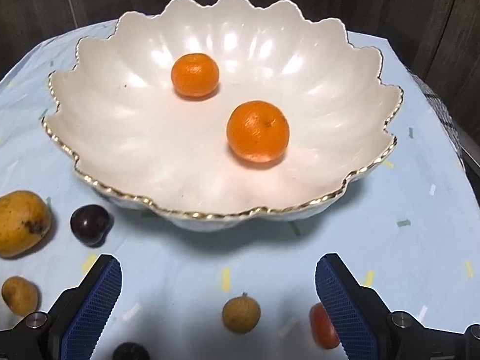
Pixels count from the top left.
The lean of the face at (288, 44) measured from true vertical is 41°.
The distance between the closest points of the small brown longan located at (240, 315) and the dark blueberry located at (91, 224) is 9.4 centimeters.
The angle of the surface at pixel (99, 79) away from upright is 28°.
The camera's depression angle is 53°.
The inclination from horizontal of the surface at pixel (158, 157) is 3°.
